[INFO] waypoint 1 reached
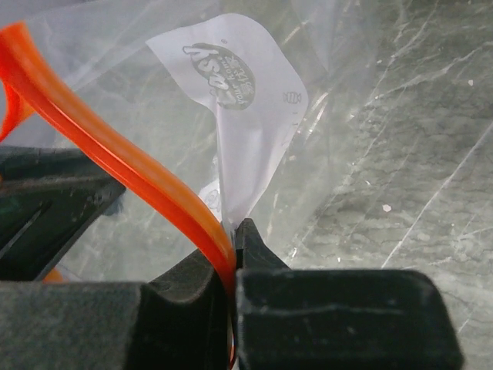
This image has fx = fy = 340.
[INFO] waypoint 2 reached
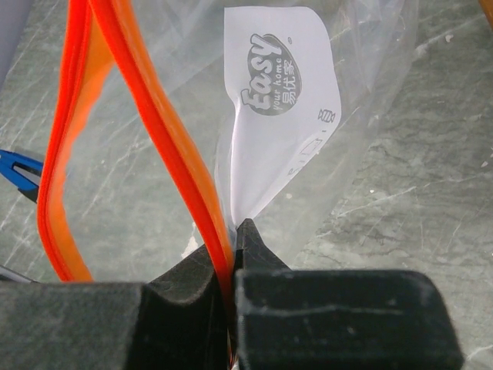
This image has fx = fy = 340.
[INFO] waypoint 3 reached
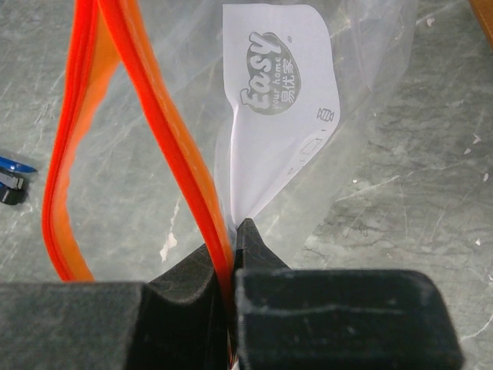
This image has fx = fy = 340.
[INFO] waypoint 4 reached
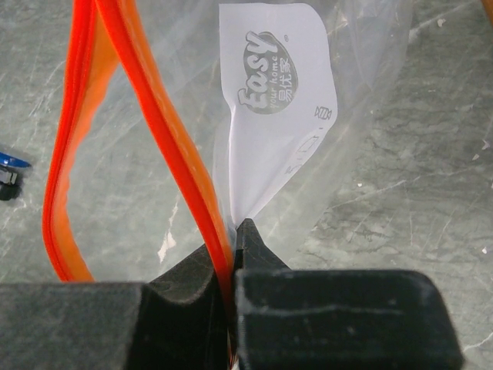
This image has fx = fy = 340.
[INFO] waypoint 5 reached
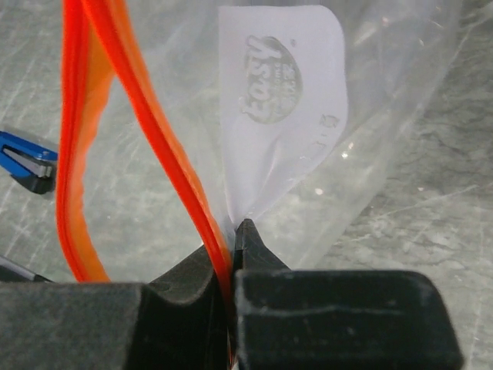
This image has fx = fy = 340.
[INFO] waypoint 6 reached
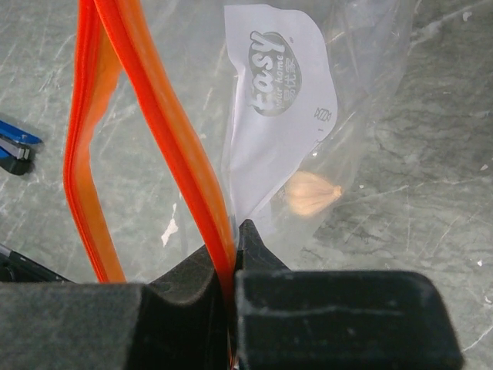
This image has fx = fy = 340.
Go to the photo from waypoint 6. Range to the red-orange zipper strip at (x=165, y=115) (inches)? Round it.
Approx. 3 inches.
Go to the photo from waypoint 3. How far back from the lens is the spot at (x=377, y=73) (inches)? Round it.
Approx. 15 inches.
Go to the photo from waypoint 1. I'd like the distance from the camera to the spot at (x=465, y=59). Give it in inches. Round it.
Approx. 11 inches.
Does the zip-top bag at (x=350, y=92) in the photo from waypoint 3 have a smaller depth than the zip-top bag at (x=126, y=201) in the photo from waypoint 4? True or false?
True.
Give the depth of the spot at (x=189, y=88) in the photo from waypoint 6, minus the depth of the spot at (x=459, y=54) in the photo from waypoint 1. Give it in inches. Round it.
6 inches.
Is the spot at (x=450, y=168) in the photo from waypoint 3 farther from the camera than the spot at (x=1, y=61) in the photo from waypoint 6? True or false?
False.
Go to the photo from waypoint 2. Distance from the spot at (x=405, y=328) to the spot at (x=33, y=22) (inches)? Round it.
Approx. 33 inches.
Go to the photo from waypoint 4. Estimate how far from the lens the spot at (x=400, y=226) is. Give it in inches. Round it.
Approx. 14 inches.
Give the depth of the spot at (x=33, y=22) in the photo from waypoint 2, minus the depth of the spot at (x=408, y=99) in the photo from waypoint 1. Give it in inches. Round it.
14 inches.
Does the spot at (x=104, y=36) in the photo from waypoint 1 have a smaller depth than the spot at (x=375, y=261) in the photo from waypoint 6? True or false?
False.
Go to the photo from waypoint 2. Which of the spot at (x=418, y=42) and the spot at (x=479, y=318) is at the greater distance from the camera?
The spot at (x=418, y=42).
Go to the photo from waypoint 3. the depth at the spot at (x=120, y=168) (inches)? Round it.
Approx. 19 inches.
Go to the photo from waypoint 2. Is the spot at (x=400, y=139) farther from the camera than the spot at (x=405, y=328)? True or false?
True.
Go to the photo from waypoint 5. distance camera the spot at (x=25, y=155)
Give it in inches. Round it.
Approx. 19 inches.
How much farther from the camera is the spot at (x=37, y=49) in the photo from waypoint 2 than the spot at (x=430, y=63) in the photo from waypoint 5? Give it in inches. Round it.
13 inches.
